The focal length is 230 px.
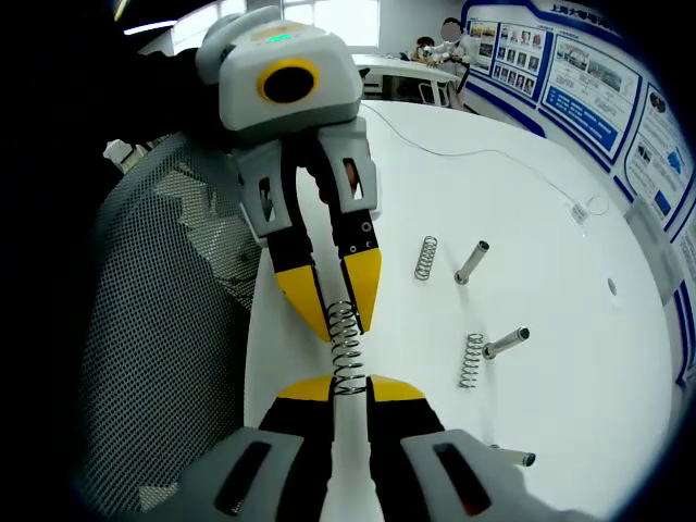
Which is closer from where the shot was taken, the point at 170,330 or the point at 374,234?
the point at 374,234

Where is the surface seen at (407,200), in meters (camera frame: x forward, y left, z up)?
(0.296, -0.074, 0.093)

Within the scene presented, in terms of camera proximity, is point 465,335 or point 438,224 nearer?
point 465,335

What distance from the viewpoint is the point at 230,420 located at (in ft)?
0.55

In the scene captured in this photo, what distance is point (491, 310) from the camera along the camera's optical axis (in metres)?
0.21

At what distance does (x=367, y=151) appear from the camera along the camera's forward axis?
123 mm

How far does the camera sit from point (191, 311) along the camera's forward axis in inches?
7.03

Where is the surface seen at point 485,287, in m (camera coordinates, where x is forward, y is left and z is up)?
(0.223, -0.147, -0.020)

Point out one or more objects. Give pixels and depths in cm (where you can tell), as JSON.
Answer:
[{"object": "desk", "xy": [522, 218], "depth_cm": 29.0}, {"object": "loose spring", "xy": [424, 258], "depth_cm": 23.6}, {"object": "mesh chair", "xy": [164, 327]}]

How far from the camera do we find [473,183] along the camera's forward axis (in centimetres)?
33.0

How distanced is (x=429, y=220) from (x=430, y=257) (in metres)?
0.07

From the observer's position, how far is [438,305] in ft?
0.70

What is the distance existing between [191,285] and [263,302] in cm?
7.8

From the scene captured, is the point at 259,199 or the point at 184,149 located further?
the point at 184,149

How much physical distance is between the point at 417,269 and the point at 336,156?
0.486ft

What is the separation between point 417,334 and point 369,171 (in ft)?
0.48

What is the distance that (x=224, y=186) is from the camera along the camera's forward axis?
0.23 meters

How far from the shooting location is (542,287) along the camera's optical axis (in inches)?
8.71
